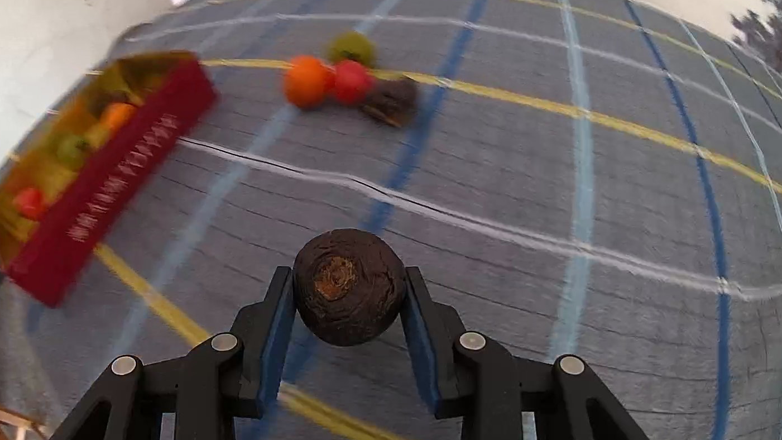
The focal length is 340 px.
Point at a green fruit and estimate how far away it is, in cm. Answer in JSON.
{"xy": [352, 48], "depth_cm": 23.5}
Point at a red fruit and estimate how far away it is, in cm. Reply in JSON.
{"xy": [352, 80], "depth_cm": 21.6}
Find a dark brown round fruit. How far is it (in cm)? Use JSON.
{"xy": [348, 293], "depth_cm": 10.0}
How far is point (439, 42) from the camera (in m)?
0.27
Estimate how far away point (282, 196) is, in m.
0.19
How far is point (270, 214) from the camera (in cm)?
18.5
